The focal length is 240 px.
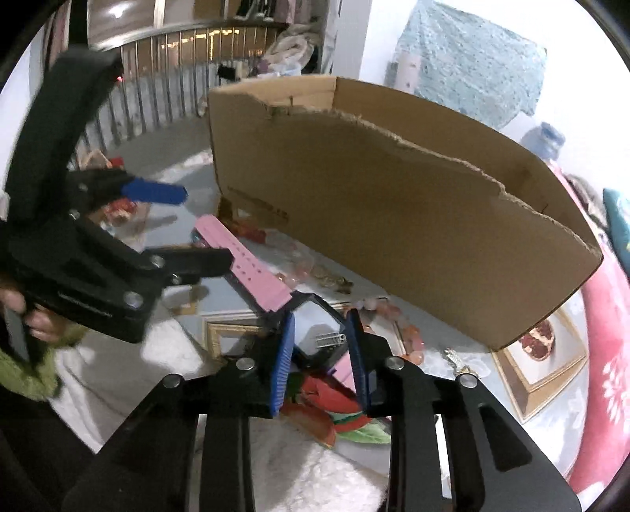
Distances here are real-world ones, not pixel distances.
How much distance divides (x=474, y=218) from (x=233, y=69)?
207.1 centimetres

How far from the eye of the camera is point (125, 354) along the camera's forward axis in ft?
0.427

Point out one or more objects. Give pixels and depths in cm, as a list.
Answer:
- watch case (319, 331): 13.8 cm
- box (393, 204): 12.9 cm

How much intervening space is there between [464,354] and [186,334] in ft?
0.654

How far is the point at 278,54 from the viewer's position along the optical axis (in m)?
1.465

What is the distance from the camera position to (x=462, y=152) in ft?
0.822

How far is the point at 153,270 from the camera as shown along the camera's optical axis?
0.281 ft

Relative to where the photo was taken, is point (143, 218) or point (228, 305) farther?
point (143, 218)

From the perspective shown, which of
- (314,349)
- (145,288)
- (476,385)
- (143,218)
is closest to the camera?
(476,385)

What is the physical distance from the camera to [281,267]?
0.183 meters

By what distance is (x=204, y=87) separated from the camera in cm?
183.7

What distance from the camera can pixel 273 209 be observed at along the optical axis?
19.5 cm

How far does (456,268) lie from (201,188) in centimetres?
26.1

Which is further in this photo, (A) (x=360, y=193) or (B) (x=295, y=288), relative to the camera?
(B) (x=295, y=288)

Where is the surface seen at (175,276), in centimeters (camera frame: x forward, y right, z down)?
(9.9, -6.8, 0.8)

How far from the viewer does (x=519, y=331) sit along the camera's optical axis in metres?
0.121

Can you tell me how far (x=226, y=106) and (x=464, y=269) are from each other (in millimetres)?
200

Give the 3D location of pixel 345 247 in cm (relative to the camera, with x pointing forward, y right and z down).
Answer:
(17.4, 1.8, -0.8)
